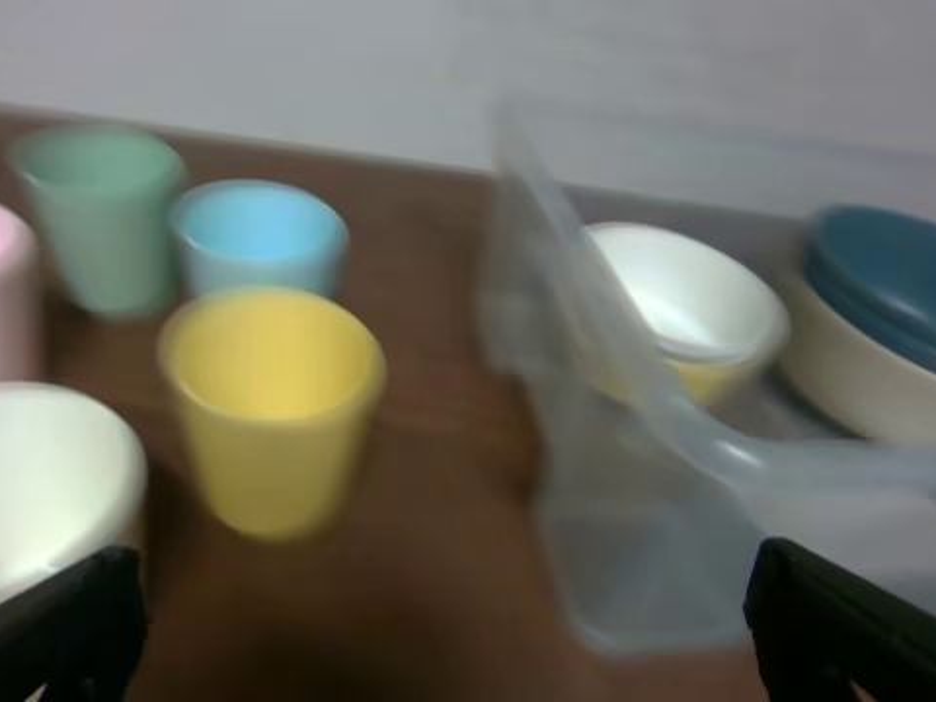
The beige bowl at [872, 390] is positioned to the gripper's right.
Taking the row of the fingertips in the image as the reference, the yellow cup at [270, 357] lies above it.
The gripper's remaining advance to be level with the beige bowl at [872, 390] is 22.5 centimetres.
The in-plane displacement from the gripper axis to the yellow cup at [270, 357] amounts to 7.1 centimetres to the left and 5.1 centimetres down.
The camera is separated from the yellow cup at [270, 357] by 27.6 centimetres.
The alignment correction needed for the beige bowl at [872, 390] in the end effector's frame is 23.7 centimetres to the right and 9.5 centimetres down.
